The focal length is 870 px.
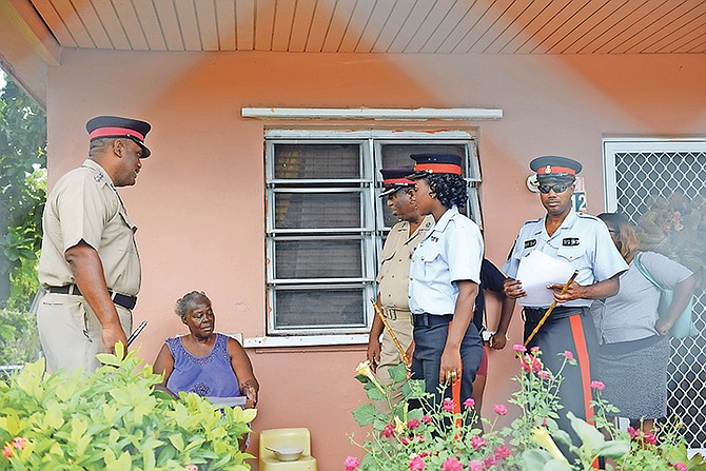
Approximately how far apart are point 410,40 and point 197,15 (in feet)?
3.83

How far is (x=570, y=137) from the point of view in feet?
16.5

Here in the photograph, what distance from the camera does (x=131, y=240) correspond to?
3234 millimetres

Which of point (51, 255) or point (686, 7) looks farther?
point (686, 7)

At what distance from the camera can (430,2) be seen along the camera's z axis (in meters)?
4.12

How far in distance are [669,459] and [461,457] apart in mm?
536

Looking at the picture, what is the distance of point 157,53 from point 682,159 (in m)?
3.07

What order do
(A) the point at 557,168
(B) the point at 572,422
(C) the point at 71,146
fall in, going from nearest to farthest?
(B) the point at 572,422 → (A) the point at 557,168 → (C) the point at 71,146

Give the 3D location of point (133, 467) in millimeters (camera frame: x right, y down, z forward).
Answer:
(-413, 436, 1640)

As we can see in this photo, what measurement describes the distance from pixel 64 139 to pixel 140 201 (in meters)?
0.52

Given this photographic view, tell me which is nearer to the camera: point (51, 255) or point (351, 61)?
point (51, 255)

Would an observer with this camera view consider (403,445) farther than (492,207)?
No

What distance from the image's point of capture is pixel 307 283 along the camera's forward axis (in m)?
4.86

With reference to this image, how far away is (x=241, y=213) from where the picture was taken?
4.77 m

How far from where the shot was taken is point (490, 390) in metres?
4.87

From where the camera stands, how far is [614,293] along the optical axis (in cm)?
361

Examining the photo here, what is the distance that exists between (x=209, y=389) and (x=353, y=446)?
88 centimetres

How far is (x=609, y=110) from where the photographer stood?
16.6ft

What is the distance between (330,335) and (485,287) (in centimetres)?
89

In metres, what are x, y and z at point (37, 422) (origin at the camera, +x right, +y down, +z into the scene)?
(-0.61, 0.36, 1.69)

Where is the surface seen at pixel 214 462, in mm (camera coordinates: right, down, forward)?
(-286, 467, 1800)

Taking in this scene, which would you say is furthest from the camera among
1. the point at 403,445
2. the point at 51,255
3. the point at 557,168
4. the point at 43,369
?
the point at 557,168

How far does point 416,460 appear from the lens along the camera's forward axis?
6.70 feet
